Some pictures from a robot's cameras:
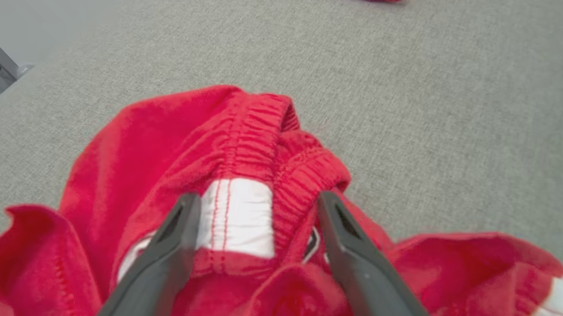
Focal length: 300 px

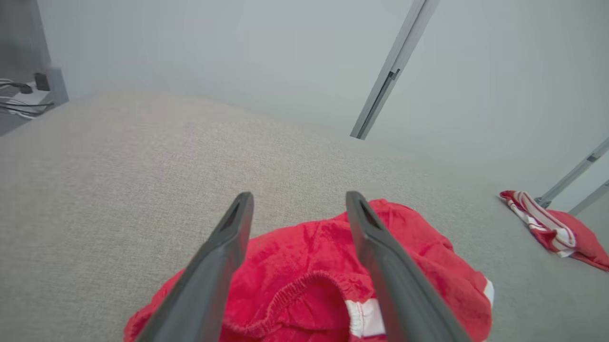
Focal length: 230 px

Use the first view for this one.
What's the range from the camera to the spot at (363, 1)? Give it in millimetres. 253
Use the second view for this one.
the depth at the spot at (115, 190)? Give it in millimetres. 236
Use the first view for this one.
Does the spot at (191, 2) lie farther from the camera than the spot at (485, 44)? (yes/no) yes
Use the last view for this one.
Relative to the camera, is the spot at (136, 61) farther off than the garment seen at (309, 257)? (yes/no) yes
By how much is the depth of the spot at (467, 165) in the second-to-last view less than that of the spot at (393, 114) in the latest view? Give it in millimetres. 655
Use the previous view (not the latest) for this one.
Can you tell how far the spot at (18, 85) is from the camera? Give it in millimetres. 234
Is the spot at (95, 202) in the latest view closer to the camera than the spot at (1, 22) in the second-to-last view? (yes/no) yes
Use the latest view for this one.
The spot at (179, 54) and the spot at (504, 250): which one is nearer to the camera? spot at (504, 250)
